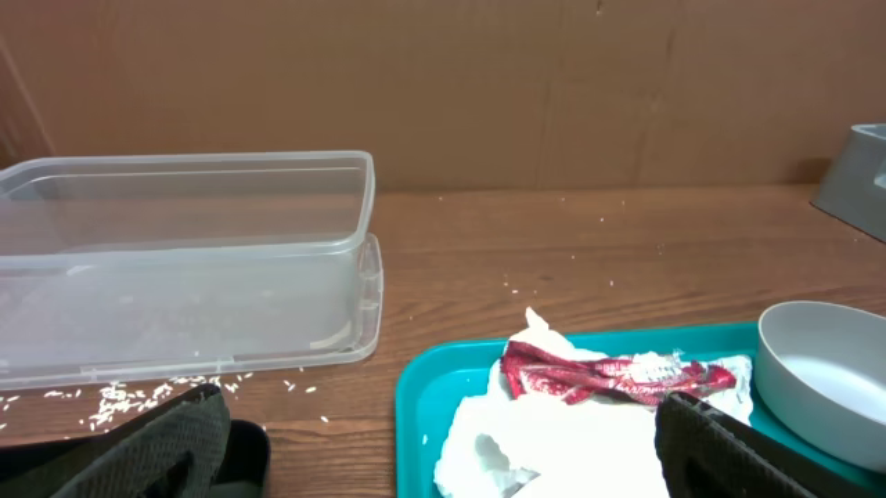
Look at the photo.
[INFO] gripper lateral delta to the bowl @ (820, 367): 27.5 centimeters to the right
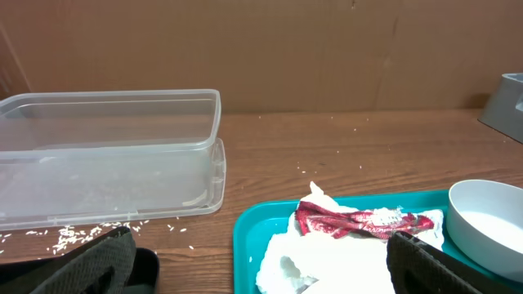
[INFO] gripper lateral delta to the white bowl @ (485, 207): 27.8 centimeters to the right
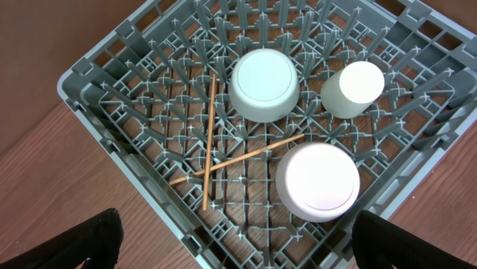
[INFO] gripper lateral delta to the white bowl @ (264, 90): 3.9 centimeters to the right
